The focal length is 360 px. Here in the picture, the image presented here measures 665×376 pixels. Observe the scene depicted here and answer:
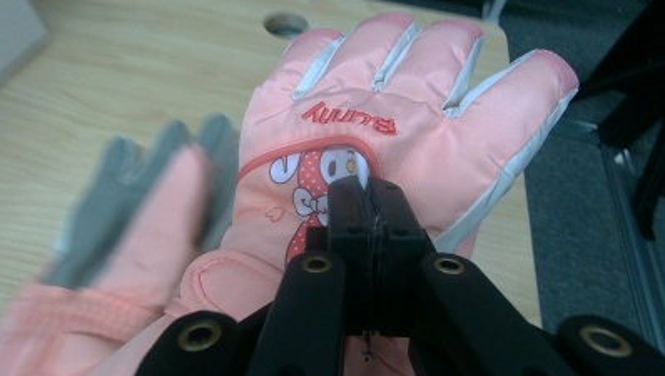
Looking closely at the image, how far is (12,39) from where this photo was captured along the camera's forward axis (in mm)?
320

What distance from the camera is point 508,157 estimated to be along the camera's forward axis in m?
0.130

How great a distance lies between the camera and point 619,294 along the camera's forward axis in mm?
920

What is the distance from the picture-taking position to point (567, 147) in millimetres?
1193

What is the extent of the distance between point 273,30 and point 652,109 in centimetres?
120.7

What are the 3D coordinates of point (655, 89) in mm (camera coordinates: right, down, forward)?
(915, -279, 1044)

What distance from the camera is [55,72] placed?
333 mm

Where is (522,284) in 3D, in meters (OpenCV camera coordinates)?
(0.133, 0.068, 0.255)

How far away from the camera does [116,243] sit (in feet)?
0.705

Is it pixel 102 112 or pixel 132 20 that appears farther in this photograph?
pixel 132 20

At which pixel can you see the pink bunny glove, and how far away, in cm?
(390, 149), 13.3 cm

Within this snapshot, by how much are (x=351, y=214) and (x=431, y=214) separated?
0.044 metres

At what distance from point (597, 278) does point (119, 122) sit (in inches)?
43.68

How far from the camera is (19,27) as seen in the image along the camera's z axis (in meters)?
0.323

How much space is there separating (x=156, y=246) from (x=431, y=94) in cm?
16.4

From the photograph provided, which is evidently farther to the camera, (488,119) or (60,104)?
(60,104)

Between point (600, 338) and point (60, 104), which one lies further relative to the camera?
point (60, 104)

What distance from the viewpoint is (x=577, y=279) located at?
0.929 metres
